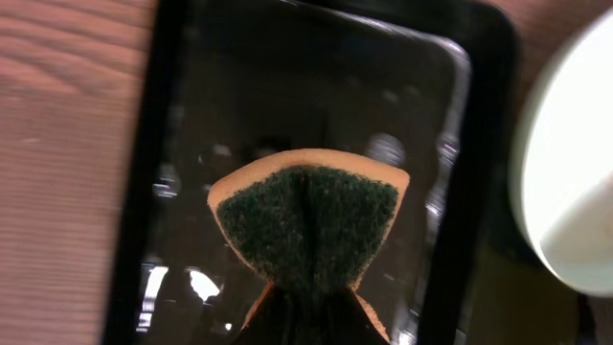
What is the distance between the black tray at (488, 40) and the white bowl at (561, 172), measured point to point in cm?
Roughly 10.3cm.
